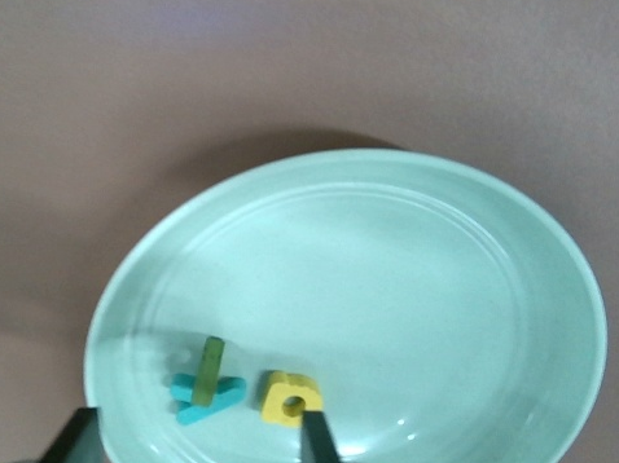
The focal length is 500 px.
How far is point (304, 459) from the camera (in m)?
0.138
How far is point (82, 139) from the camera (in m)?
0.179
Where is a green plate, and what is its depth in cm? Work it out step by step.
Location: (402, 289)
Edges: (87, 399), (599, 290)
Apparent size = √((599 − 87)² + (399 − 290)²) = 523 px
Actual size ≈ 19.0 cm
Distance from the camera = focal length × actual size / apparent size = 500 × 19.0 / 523 = 18.2 cm
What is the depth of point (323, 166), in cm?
16.7
